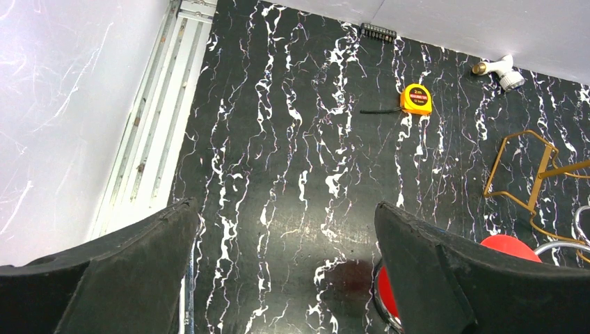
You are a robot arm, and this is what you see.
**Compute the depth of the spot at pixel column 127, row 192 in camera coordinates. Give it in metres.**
About 0.472 m.

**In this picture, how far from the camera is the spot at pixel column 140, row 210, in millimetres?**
Close to 462 mm.

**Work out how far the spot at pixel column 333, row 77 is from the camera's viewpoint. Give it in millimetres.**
About 574 mm.

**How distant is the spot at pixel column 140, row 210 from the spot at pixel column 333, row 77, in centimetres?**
41.0 cm

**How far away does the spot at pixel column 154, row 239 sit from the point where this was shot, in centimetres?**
The depth is 10.3 cm.

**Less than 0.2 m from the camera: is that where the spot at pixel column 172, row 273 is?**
Yes

